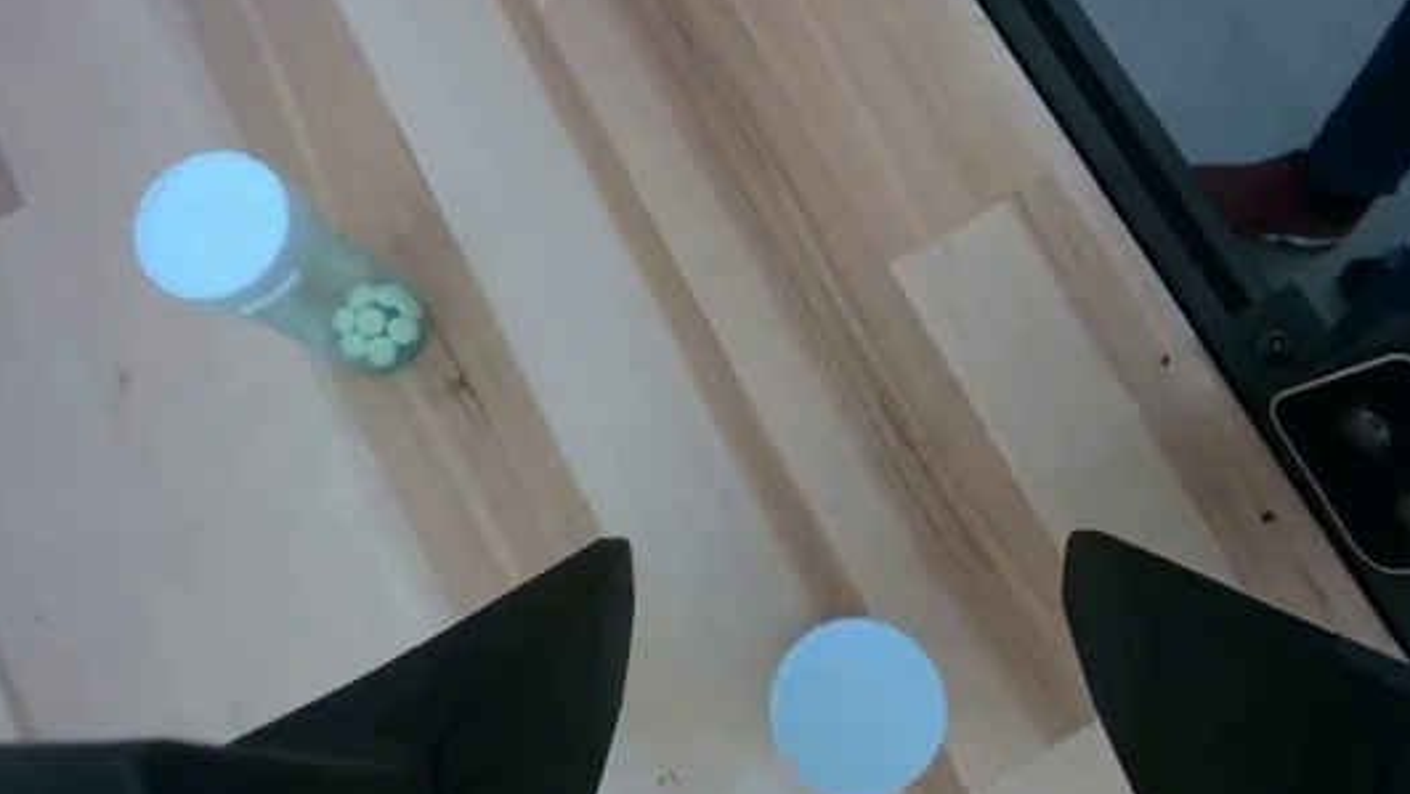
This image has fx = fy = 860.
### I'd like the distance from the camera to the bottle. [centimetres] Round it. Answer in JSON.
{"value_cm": 14}

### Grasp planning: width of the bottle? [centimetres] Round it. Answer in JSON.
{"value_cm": 2}

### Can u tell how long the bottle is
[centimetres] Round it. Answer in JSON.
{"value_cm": 6}

